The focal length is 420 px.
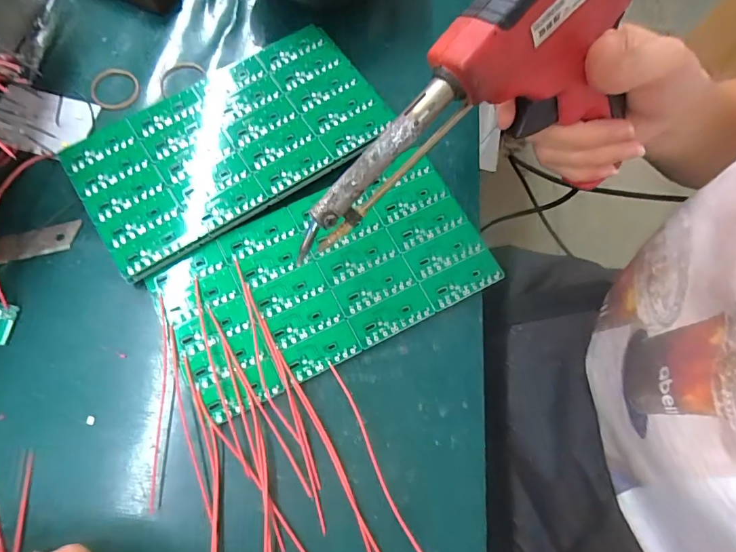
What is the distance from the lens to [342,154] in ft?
0.871

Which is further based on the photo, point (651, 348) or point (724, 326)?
point (651, 348)

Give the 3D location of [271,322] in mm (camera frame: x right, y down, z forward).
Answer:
(-56, 27, 239)

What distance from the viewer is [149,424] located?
221 mm

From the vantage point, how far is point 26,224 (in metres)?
0.246

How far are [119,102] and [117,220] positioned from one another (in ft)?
0.328

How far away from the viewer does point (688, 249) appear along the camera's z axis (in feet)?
0.865

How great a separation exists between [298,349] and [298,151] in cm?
12.3

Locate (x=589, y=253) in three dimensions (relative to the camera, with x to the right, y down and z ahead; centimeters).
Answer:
(42.8, -4.5, 88.8)

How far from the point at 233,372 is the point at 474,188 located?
0.191 m

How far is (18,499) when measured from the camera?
0.201 metres

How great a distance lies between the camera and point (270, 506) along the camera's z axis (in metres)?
0.214

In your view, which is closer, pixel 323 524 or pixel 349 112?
pixel 323 524

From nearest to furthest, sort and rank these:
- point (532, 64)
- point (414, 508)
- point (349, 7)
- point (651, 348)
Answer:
point (532, 64) → point (414, 508) → point (651, 348) → point (349, 7)

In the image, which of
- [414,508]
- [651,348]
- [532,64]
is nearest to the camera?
[532,64]

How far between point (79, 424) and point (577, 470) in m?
0.344

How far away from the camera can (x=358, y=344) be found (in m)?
0.241

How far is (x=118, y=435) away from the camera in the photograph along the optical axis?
0.218 metres

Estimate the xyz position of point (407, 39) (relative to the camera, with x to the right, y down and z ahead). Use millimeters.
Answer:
(30, -194, 352)

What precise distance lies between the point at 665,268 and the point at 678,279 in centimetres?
1.3

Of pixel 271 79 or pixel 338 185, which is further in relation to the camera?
pixel 271 79

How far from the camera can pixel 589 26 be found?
20.3 cm
